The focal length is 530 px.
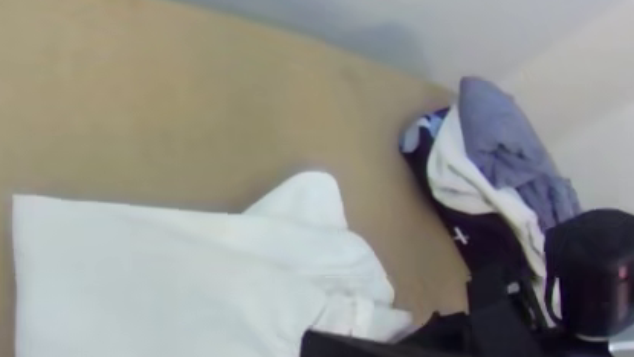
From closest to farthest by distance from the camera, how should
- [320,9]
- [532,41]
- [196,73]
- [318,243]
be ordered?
1. [318,243]
2. [196,73]
3. [320,9]
4. [532,41]

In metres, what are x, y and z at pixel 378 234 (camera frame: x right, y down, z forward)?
(0.068, 0.058, 0.570)

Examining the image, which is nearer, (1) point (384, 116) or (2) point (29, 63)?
(2) point (29, 63)

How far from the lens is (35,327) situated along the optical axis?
0.812 ft

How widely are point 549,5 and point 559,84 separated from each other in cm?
35.6

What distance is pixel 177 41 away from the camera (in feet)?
1.55

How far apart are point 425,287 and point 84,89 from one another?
427mm

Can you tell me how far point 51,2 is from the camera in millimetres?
387

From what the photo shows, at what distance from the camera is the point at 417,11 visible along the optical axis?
756mm

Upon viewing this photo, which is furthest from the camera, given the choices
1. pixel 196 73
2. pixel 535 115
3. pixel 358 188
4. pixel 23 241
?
pixel 535 115

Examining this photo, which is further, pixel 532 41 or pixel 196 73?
pixel 532 41

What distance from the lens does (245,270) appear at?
1.145 ft

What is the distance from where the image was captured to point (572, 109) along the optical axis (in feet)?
4.23

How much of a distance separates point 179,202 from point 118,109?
0.09m

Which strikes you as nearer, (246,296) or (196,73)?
(246,296)

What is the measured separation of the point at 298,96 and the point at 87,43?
237 millimetres

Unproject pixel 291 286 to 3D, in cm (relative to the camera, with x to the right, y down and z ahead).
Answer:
(-1.7, 7.5, 36.7)

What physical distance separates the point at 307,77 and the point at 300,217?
23.4 centimetres

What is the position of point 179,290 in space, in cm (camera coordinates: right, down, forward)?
(-8.4, 7.0, 31.5)

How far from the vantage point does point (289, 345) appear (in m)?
0.35

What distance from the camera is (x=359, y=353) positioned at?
90 mm

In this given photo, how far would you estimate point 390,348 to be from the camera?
9.0cm

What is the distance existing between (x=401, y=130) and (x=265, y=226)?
37.1 cm
